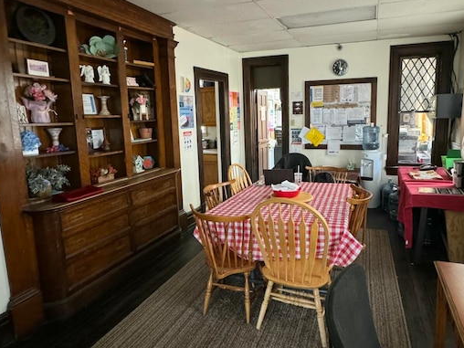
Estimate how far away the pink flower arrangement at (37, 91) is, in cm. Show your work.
Endpoints: (23, 90), (57, 95)
True size ≈ 26.0 cm
Apparent size = √((57 - 23)² + (95 - 90)²) = 34 px
Focal length ≈ 310 px
Depth = focal length × true size / apparent size = 310 × 26.0 / 34 = 237.1 cm
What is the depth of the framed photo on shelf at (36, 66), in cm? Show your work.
Endpoints: (26, 67), (49, 67)
True size ≈ 17.5 cm
Apparent size = 49 - 26 = 23 px
Depth = focal length × true size / apparent size = 310 × 17.5 / 23 = 235.9 cm
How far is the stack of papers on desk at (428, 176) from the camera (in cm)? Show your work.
Endpoints: (410, 176), (441, 175)
True size ≈ 34.4 cm
Apparent size = √((441 - 410)² + (176 - 175)²) = 31 px
Depth = focal length × true size / apparent size = 310 × 34.4 / 31 = 344.0 cm
